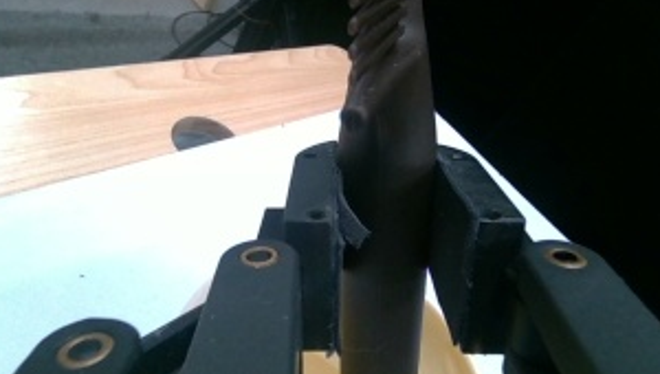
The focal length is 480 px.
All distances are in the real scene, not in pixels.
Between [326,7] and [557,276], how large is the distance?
4.471 ft

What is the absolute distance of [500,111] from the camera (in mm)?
1129

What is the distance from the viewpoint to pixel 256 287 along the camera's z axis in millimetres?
67

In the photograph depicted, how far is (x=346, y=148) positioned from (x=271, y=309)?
0.139 ft

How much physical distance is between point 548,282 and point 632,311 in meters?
0.01

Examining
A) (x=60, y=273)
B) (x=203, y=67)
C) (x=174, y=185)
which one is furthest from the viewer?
(x=203, y=67)

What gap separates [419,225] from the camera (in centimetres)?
9.9

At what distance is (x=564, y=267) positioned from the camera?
71 millimetres

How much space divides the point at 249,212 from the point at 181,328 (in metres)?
0.21

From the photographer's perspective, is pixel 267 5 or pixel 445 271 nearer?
pixel 445 271

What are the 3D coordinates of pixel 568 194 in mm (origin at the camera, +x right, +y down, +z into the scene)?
(533, 17, 1060)

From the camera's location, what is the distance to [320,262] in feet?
0.26

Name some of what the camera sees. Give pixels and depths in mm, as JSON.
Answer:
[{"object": "comb", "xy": [390, 188], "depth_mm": 94}]

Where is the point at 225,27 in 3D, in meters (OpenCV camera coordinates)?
(-0.318, -0.485, 1.443)

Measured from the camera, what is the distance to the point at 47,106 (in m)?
0.29

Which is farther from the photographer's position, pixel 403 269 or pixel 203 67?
pixel 203 67

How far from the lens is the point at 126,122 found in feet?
1.03

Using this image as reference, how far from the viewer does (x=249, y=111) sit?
1.263 ft
